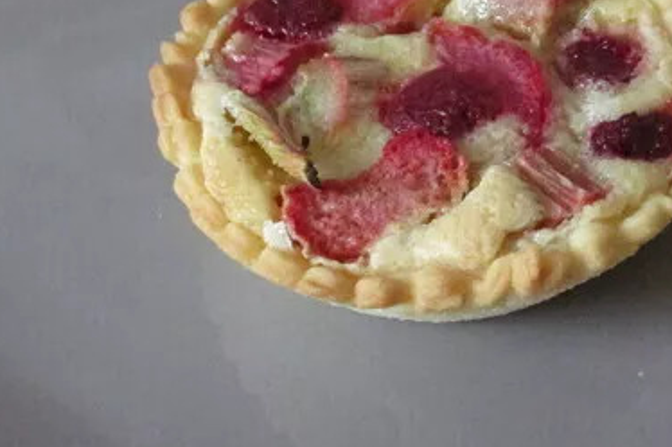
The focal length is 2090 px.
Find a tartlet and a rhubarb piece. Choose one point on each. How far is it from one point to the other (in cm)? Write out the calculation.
Tartlet: pixel (441, 113), depth: about 38.5 cm
Rhubarb piece: pixel (376, 196), depth: about 37.9 cm
Gap across the image: about 1.9 cm
Depth gap = 38.5 - 37.9 = 0.6 cm
Straight-line distance = sqrt(gap across the image^2 + depth gap^2) = sqrt(1.9^2 + 0.6^2) = 2.0 cm
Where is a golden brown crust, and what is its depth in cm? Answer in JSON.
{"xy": [441, 280], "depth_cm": 36.5}
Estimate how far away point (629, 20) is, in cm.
41.0
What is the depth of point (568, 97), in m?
0.396
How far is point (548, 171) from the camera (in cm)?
37.8
